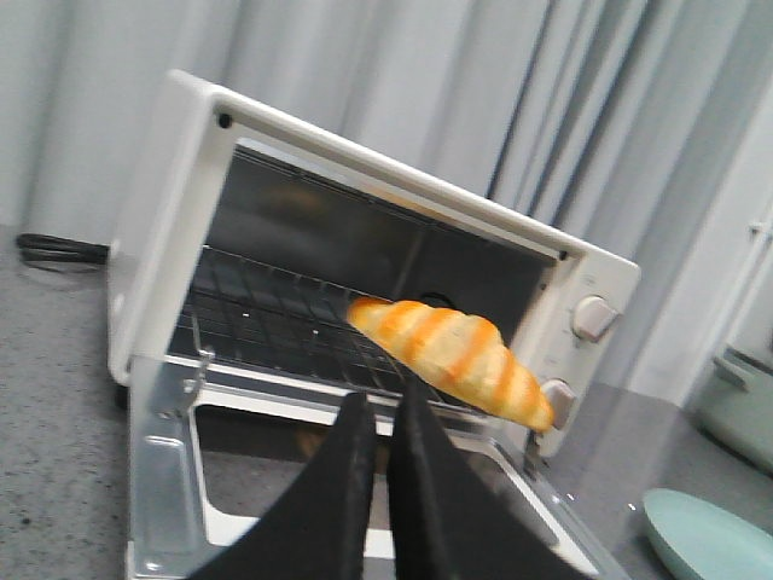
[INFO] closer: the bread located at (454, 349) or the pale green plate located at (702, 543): The bread.
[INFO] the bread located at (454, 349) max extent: 5.7 inches.
